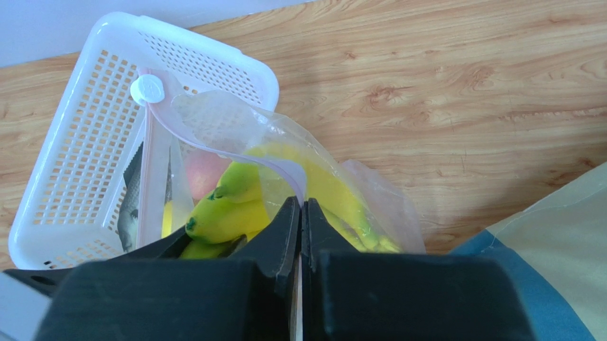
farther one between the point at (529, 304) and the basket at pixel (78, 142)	the basket at pixel (78, 142)
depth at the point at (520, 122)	0.367 m
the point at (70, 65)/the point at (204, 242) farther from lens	the point at (70, 65)
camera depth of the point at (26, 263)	0.375 m
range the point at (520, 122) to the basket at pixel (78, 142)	0.582 m
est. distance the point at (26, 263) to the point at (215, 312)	0.487 m
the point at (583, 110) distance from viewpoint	0.354 m
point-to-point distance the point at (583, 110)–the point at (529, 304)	0.261 m
